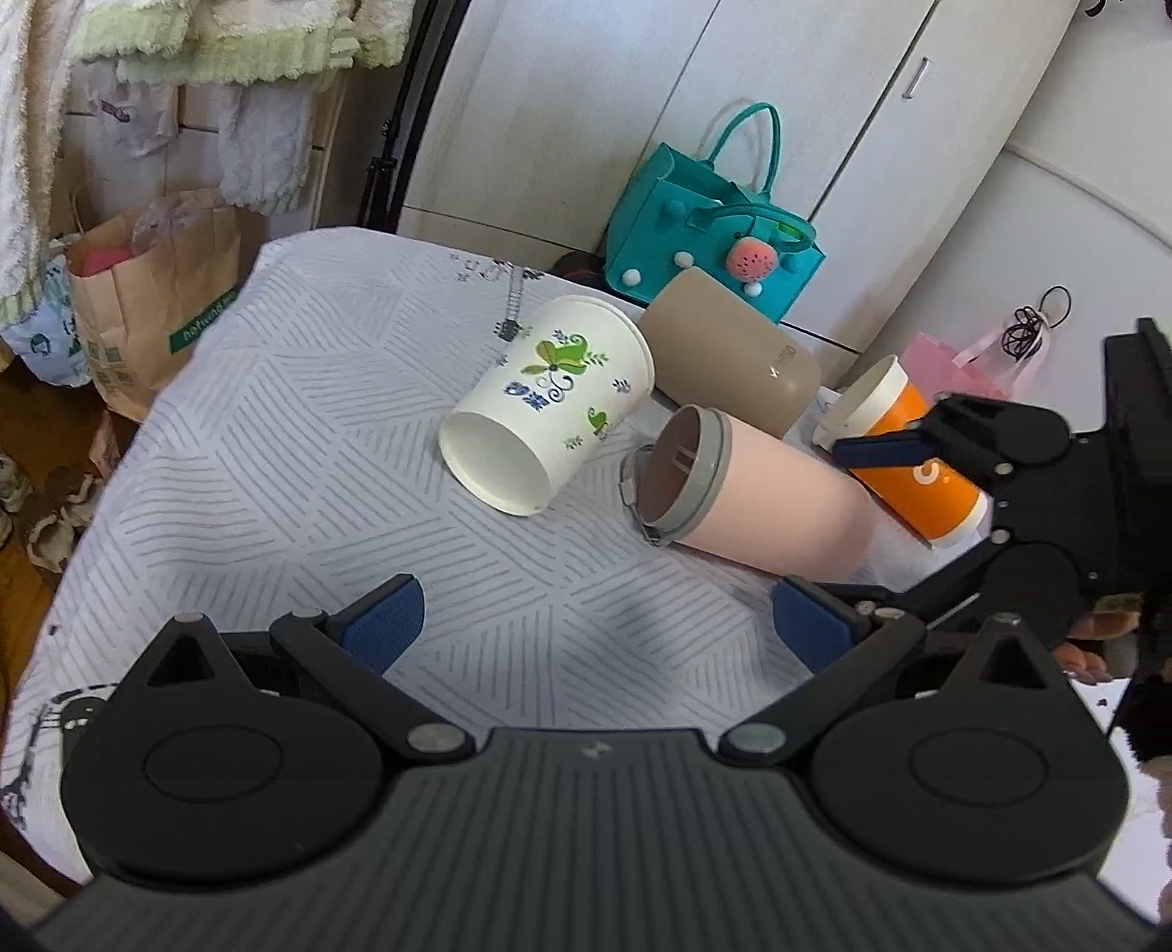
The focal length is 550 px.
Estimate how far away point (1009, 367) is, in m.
0.774
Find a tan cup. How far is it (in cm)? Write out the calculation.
Position in the image: (718, 355)
Edge pixels: (649, 304), (797, 419)
Apparent size = √((797 - 649)² + (419 - 304)²) = 187 px
Real size ≈ 10.6 cm
Distance = focal length · real size / apparent size = 550 · 10.6 / 187 = 31.2 cm
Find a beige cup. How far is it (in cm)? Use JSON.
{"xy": [722, 487], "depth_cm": 21.9}
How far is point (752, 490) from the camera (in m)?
0.225
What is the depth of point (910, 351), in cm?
94.6
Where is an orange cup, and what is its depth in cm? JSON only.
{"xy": [929, 497], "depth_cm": 33.9}
